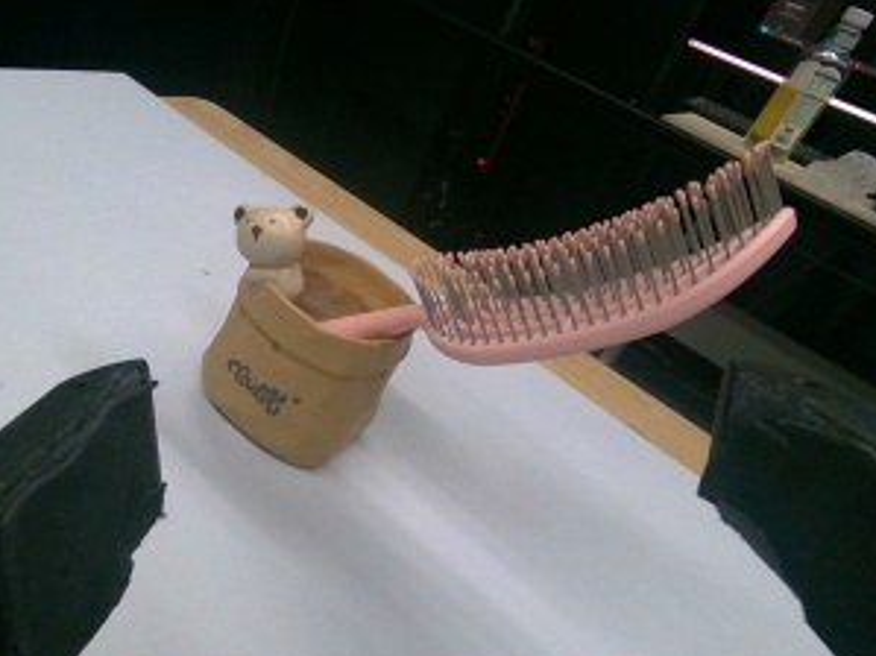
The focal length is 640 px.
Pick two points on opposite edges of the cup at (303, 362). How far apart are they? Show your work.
Physical size: about 10.3 cm
Opposite edges: (282, 460), (330, 243)
Size in pixels = sqrt((330 - 282)^2 + (460 - 243)^2) = 222 px
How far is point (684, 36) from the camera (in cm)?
138.0
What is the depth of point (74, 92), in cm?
53.0
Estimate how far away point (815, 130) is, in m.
1.338
